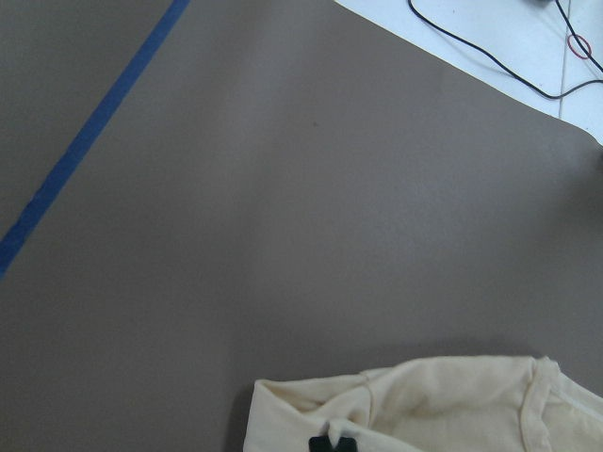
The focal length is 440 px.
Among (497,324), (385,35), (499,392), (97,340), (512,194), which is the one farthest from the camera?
(385,35)

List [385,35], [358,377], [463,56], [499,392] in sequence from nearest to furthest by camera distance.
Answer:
[358,377]
[499,392]
[385,35]
[463,56]

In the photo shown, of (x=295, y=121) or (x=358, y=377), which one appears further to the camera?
(x=295, y=121)

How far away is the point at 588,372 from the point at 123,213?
31.3 cm

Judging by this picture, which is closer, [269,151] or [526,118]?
[269,151]

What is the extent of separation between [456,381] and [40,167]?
0.26 metres

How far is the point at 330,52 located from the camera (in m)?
0.33

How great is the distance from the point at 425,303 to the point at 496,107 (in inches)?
7.39

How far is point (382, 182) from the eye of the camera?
0.983ft

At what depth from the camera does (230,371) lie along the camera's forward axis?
22.7 cm

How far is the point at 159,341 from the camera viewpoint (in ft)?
0.73

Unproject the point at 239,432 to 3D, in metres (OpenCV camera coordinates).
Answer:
(-0.031, 0.102, 0.218)

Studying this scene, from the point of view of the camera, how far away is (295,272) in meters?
0.26

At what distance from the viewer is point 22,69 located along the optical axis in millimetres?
252

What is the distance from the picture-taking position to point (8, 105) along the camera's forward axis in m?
0.24

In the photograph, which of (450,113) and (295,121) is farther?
(450,113)

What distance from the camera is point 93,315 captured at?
21.8 centimetres

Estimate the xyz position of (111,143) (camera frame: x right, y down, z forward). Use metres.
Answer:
(-0.109, -0.049, 0.252)

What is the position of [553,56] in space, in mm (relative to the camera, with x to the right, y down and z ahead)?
(337, -231, 586)

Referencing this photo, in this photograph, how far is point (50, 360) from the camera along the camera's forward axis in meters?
0.20

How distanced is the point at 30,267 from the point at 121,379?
0.07m

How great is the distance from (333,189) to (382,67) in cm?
12.0
